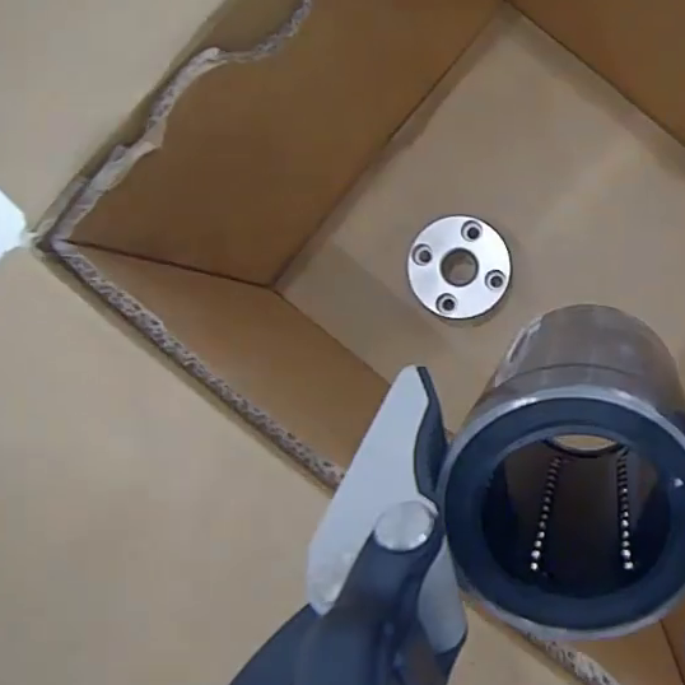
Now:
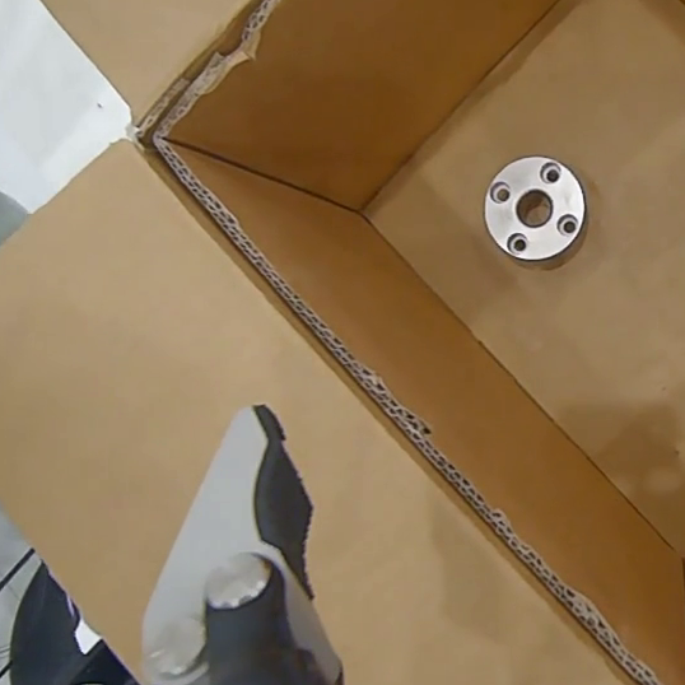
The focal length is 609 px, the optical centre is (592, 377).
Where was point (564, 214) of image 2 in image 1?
[490, 269]
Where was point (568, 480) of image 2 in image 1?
hidden
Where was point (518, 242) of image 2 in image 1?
[447, 302]
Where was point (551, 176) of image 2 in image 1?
[472, 233]
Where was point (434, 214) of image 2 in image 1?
[354, 282]
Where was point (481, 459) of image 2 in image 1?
hidden
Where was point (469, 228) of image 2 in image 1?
[392, 293]
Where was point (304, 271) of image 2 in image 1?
[237, 365]
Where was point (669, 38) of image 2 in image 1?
[569, 92]
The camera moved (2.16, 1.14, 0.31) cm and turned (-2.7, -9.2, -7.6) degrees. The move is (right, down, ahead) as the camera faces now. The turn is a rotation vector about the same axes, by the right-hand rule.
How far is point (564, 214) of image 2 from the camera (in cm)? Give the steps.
Match in image 1: (490, 269)
Lens distortion: small
With the camera's turn undone = (490, 269) rotated by (2.7, 9.2, 7.6) degrees = (605, 235)
Parallax in x = 605 - 564 = 41 px
Pixels from centre = 605 - 592 = 13 px
Depth = (focal length * move right - pixels from centre * move ahead) / parallax = (609 * 2.16 - 13 * 0.31) / 41 = (1315.44 - 4.03) / 41 = 1311.41 / 41 = 32.0 cm
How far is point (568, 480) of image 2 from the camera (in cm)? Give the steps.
Match in image 1: hidden, so can't triangulate
Estimated depth: about 30.3 cm
